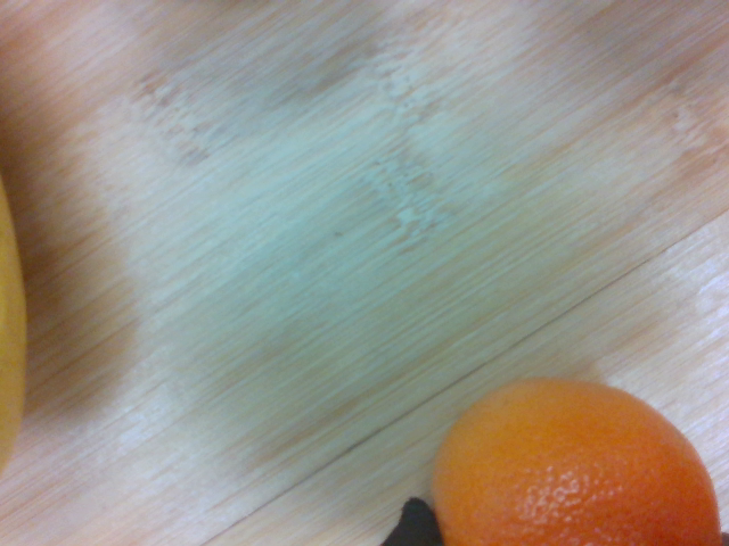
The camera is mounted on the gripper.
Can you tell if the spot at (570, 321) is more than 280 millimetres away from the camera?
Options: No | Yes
No
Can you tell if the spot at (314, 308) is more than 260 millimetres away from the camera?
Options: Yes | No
No
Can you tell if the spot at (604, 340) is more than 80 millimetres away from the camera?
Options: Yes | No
Yes
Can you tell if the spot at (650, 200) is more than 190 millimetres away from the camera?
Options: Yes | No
No
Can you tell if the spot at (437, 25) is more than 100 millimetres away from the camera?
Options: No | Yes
Yes
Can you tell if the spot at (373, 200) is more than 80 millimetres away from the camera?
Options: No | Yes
Yes
